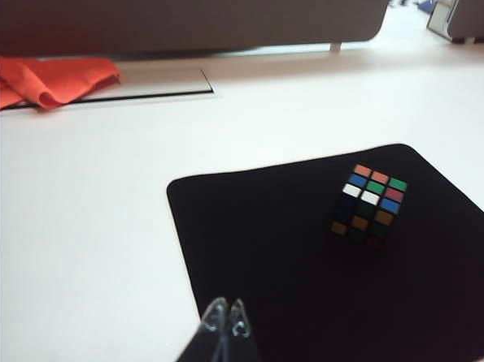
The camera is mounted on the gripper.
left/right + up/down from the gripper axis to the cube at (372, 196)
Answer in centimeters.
Shift 11.7 centimeters right and 12.8 centimeters down.
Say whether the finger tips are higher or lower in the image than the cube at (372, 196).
In the image, the finger tips appear lower than the cube at (372, 196).
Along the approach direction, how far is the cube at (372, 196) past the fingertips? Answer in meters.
0.251 meters more.
